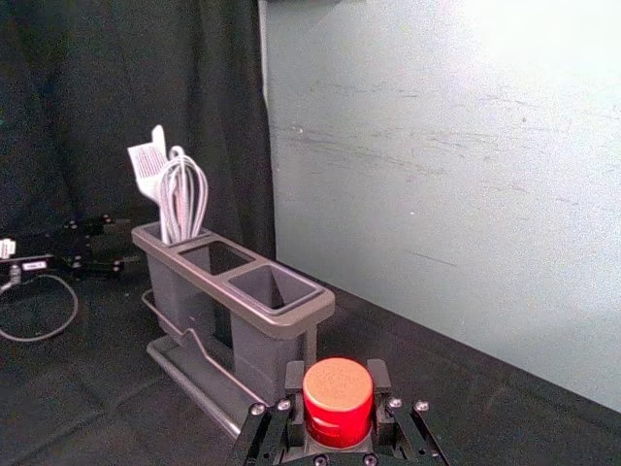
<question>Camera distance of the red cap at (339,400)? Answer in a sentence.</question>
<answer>I'd estimate 127 millimeters.</answer>
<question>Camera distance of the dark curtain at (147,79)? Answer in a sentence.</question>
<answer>I'd estimate 861 millimeters.</answer>
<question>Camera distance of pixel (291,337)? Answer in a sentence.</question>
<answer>I'd estimate 256 millimeters.</answer>
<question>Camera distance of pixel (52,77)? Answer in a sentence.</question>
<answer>I'd estimate 757 millimeters.</answer>
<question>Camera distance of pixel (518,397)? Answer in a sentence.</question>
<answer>I'd estimate 405 millimeters.</answer>
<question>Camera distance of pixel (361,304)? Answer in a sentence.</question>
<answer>I'd estimate 564 millimeters.</answer>
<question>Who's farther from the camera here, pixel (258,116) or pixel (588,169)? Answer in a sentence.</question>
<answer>It would be pixel (258,116).</answer>
